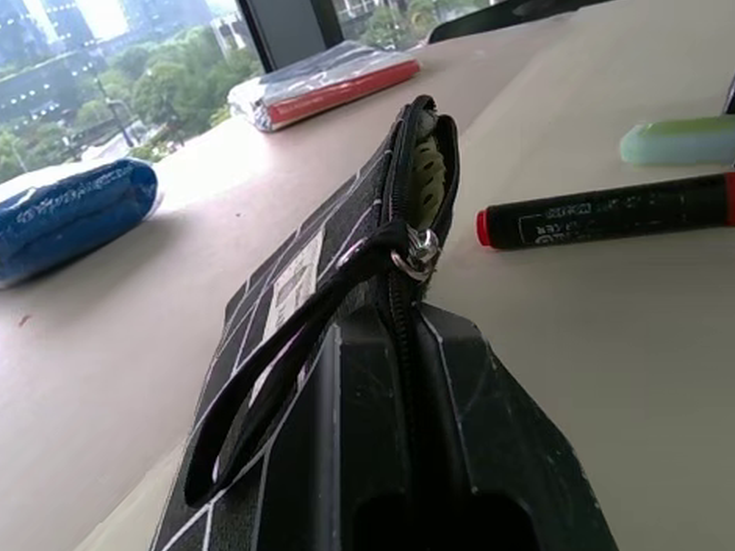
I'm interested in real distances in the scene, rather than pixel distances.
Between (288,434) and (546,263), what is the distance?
190mm

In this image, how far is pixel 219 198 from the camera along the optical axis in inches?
17.79

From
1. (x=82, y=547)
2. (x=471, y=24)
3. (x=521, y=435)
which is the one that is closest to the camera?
(x=521, y=435)

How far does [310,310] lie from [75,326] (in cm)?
27.6

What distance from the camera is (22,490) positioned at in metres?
0.218

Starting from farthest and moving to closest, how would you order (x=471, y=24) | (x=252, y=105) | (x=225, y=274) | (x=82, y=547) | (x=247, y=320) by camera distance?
(x=471, y=24), (x=252, y=105), (x=225, y=274), (x=82, y=547), (x=247, y=320)

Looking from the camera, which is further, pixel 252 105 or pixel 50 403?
pixel 252 105

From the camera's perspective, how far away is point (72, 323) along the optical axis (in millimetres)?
340

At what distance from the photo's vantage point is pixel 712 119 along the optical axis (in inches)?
10.47

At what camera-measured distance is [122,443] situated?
8.86 inches

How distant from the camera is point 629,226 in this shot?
0.774 ft

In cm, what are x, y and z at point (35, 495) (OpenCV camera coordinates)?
(-11.9, 7.9, 21.4)

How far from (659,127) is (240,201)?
0.264 meters

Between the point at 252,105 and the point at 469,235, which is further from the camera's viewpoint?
the point at 252,105

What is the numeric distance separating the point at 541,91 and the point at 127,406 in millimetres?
326

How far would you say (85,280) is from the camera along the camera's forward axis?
0.395 m

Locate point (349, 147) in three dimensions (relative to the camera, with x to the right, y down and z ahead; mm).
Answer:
(-13, -91, 451)

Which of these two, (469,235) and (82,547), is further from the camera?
(469,235)

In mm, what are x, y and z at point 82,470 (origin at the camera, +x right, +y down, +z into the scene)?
(-104, 71, 219)

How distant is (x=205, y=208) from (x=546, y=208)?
0.269m

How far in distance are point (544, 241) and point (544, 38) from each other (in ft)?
1.232

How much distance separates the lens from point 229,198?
0.445 metres

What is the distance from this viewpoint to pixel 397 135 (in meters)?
0.150
